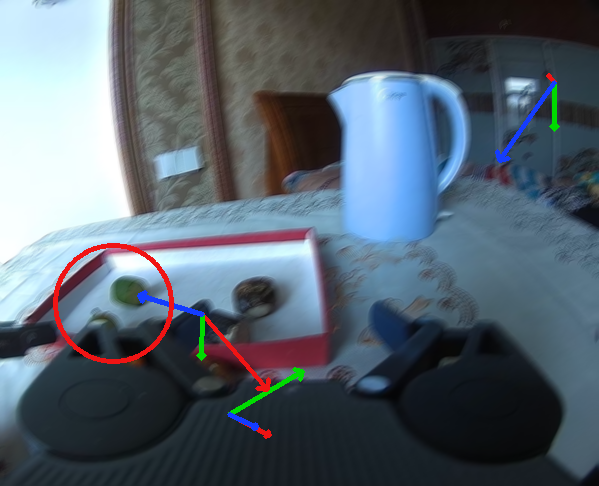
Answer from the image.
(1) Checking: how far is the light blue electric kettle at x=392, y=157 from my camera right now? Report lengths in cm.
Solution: Maybe 33.9 centimetres.
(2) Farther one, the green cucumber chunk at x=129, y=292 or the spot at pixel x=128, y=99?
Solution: Farther: the spot at pixel x=128, y=99
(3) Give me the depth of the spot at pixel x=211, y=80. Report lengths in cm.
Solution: Somewhere near 98.3 centimetres.
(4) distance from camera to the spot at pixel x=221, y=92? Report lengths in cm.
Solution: It's about 107.9 centimetres away.
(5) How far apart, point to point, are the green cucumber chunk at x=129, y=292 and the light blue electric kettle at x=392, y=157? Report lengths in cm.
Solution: It comes to 36.1 centimetres.
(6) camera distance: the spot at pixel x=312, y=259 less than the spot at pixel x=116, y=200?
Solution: Yes
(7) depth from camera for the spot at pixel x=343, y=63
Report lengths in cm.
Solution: 157.1 centimetres, roughly.
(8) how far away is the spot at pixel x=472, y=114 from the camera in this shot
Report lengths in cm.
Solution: The camera is 266.3 centimetres from the spot at pixel x=472, y=114.
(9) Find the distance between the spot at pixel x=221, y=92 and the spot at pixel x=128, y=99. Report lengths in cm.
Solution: Estimated: 43.0 centimetres.
